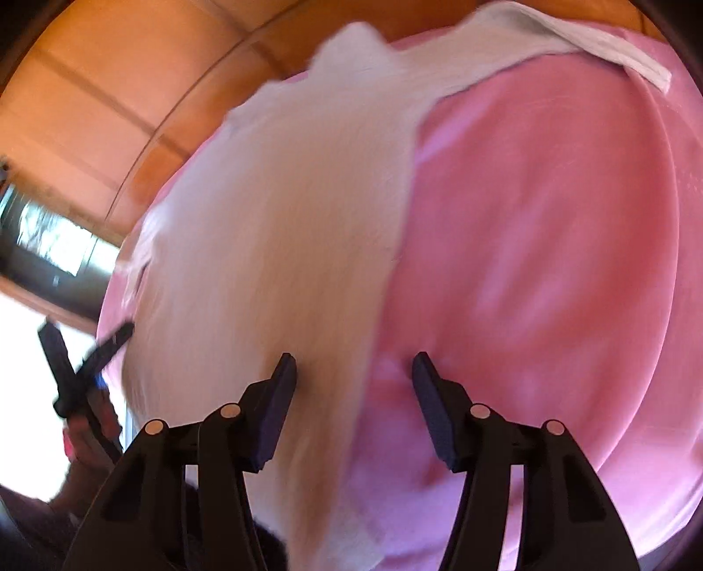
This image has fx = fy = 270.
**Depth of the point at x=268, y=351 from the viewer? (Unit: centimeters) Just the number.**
15.4

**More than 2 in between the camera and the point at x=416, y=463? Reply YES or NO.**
YES

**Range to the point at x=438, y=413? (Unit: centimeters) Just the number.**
8.6

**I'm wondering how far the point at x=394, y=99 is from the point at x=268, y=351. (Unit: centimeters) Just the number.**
20.1

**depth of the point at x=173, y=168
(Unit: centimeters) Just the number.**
61.4

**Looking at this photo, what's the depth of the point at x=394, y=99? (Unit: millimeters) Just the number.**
166

